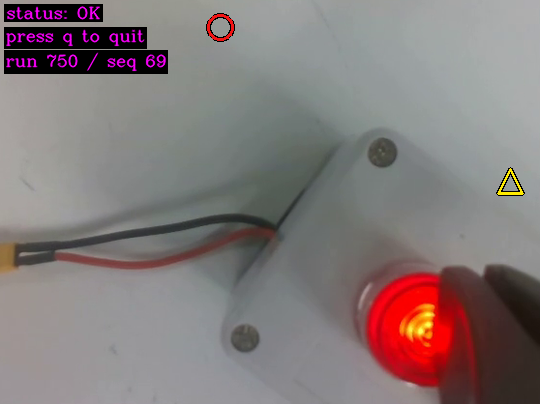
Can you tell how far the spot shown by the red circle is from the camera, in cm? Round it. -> Around 22 cm.
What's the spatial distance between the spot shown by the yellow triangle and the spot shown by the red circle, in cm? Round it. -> Around 12 cm.
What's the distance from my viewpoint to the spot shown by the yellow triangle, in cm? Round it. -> Around 22 cm.
